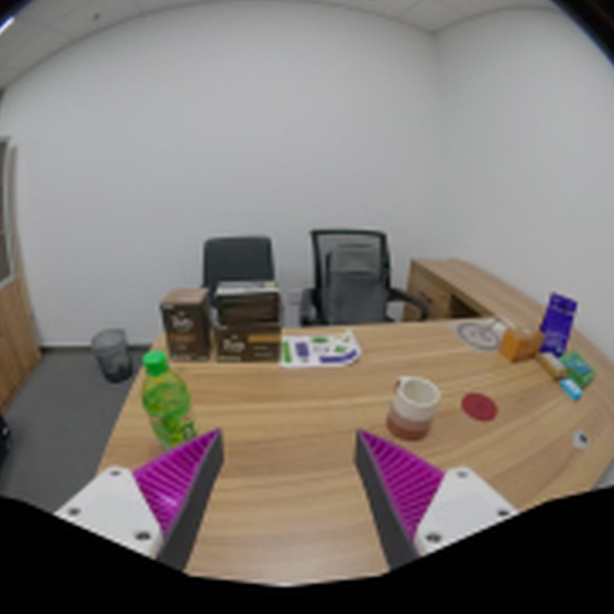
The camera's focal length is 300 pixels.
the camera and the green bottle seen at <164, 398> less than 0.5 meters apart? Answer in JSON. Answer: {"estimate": true}
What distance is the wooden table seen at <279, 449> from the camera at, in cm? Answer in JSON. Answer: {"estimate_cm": 43.2}
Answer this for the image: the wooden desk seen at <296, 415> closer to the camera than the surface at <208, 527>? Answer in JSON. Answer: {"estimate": false}
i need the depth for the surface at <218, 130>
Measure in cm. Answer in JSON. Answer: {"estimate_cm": 144.6}
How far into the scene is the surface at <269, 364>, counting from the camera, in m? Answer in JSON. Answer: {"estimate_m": 0.652}
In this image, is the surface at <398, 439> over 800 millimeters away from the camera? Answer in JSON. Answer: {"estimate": false}
